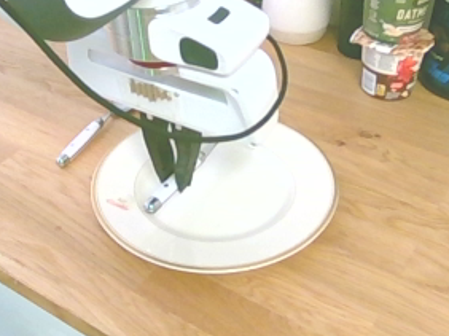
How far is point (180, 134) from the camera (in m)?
0.565
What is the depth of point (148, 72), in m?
0.530
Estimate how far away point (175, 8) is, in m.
0.458
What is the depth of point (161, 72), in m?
0.521
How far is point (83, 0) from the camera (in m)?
0.371
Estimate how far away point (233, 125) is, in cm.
51.0
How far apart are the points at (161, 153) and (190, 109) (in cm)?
8.5
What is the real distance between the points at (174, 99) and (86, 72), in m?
0.096
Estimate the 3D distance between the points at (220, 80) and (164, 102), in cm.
7.9
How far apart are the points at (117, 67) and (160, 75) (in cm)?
4.5
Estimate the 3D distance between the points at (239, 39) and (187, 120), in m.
0.102
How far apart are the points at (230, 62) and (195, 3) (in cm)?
5.4
